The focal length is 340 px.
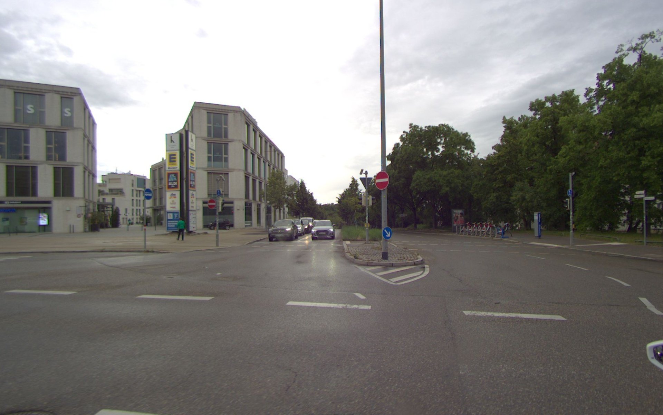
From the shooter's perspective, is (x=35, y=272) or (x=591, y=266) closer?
(x=35, y=272)

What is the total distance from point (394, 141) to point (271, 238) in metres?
27.4

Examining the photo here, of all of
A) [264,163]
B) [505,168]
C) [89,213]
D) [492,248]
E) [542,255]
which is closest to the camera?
[542,255]

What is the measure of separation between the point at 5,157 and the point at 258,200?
31.7 m

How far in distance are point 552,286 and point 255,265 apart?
301 inches

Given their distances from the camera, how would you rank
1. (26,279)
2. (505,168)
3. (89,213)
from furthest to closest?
1. (89,213)
2. (505,168)
3. (26,279)

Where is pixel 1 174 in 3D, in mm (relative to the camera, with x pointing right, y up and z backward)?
(-36525, 3749, -37367)

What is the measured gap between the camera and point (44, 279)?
8.24m

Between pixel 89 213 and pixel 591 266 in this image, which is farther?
pixel 89 213

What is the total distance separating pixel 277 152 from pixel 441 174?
157ft

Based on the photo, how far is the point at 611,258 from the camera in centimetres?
1333

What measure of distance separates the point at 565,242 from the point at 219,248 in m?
19.5

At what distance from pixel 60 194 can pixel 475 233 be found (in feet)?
148

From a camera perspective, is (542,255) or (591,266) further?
(542,255)

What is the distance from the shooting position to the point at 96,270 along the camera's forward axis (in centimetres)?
957

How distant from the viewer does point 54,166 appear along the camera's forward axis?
39.5 m

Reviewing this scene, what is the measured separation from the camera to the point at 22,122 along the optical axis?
38.1 metres

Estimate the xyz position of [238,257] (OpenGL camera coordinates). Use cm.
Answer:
(-346, -167, -1231)

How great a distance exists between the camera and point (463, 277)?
27.4 ft

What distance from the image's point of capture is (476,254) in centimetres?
1334

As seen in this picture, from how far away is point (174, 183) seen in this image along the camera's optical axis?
33.6 m

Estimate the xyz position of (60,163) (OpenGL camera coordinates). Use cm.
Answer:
(-3180, 526, -3959)

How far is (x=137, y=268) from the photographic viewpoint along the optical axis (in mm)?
10027
